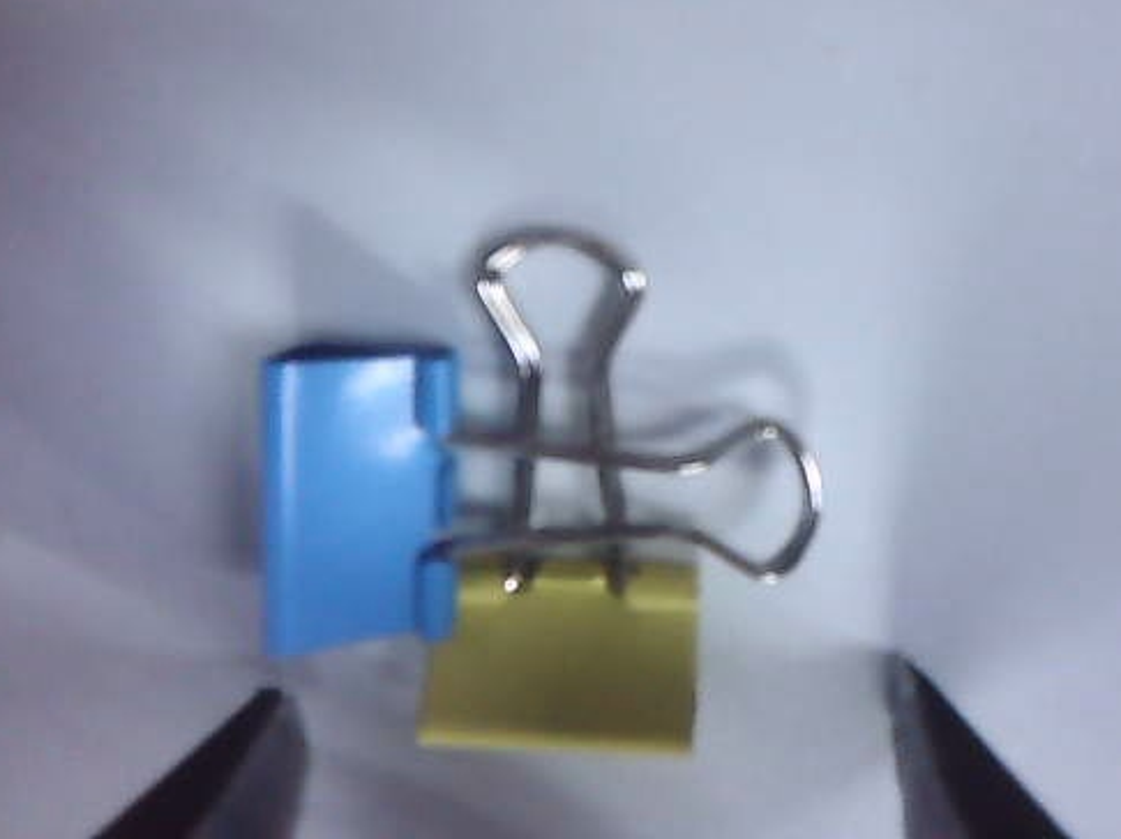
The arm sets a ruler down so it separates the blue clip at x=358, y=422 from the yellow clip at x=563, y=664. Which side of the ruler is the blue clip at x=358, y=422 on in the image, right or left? Left
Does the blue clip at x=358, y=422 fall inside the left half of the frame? Yes
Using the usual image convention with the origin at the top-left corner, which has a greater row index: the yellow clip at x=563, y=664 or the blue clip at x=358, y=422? The yellow clip
